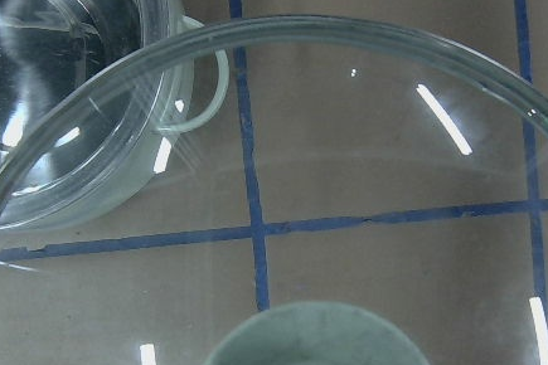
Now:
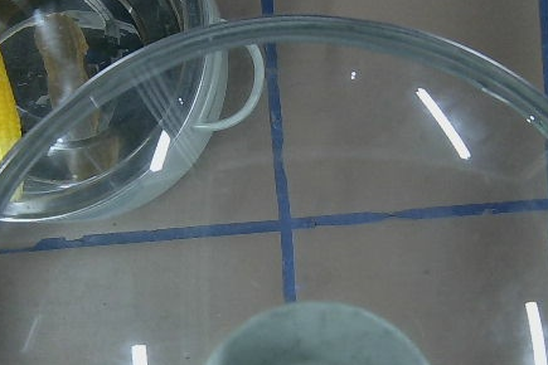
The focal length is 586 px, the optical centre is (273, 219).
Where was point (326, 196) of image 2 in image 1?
[300, 201]
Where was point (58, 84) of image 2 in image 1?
[14, 87]
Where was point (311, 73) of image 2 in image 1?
[282, 74]
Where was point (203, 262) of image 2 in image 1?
[172, 271]
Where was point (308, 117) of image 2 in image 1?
[279, 119]
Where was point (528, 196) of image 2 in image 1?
[507, 199]
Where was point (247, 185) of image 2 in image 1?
[217, 190]
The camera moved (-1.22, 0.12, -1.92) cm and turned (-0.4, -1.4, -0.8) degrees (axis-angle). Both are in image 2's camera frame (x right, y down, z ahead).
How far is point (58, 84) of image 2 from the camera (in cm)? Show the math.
In image 1: (14, 87)
Lens distortion: small
Corrected for the turn = (14, 87) rotated by (0.4, 1.4, 0.8) degrees = (32, 81)
Shift in x = 32 - 58 = -26 px
Pixels from centre = 32 - 273 = -241 px
Depth = (focal length · move right - pixels from centre · move ahead) / shift = (586 · (-1.22) - (-241) · (-1.92)) / (-26) = (-714.92 - 462.72) / (-26) = -1177.64 / (-26) = 45.3 cm
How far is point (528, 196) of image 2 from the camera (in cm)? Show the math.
In image 1: (507, 199)
Lens distortion: small
Corrected for the turn = (507, 199) rotated by (0.4, 1.4, 0.8) degrees = (524, 198)
Shift in x = 524 - 528 = -4 px, too small to triangulate
Depth by eye ≈ 50.9 cm
